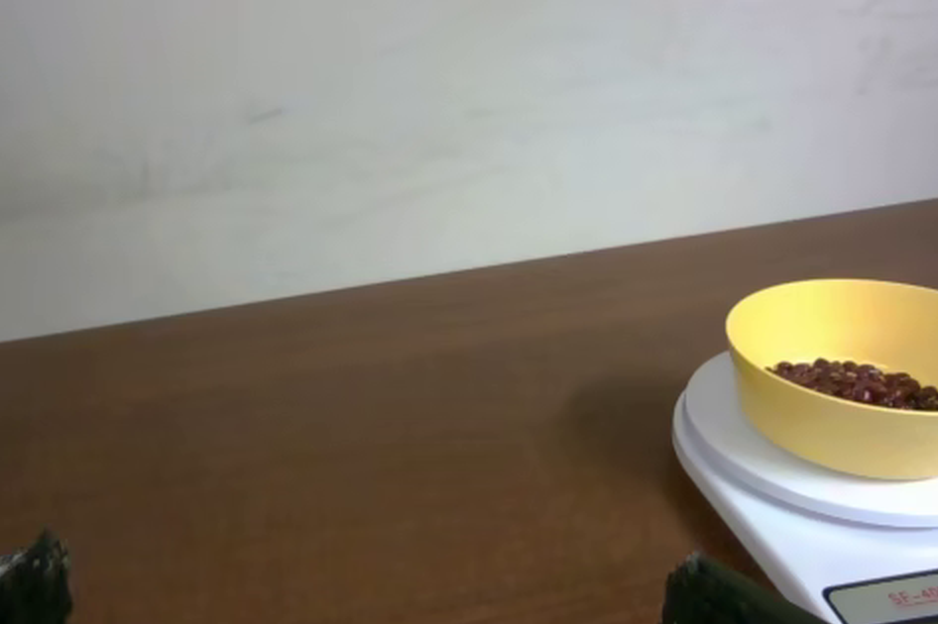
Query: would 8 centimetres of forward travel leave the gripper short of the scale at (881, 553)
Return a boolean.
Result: true
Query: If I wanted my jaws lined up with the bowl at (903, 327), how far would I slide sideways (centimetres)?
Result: Approximately 26.6 centimetres right.
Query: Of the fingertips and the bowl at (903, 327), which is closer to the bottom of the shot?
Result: The fingertips are closer to the bottom edge than the bowl at (903, 327).
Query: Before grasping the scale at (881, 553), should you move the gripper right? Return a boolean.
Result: true
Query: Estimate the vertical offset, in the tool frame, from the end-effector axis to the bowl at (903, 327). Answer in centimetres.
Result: Shift 5.6 centimetres down.
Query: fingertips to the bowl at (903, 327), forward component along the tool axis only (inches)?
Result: 8.9 inches.
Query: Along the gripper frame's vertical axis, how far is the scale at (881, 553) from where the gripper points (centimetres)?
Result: Shift 11.5 centimetres down.
